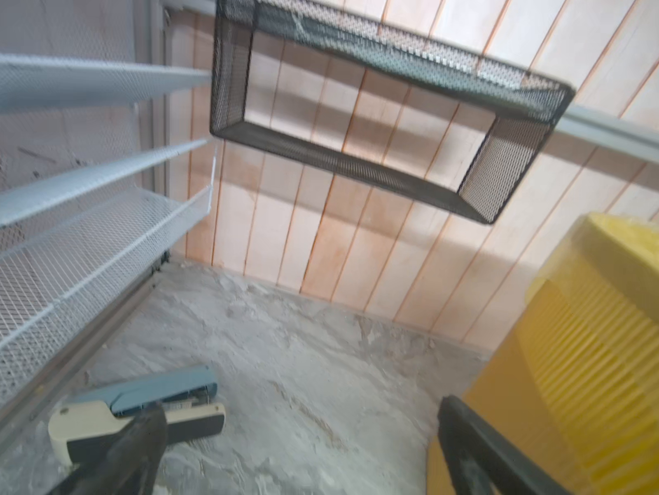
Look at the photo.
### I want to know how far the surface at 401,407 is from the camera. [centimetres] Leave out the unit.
40.0

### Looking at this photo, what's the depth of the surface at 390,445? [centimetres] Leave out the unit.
35.0

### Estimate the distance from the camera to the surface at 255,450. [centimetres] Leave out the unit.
29.3

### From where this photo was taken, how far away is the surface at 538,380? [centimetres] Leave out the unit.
20.7

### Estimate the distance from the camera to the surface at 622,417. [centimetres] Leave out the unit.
15.2

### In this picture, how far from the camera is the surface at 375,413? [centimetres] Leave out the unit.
37.9

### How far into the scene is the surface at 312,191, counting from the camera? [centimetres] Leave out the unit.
47.5

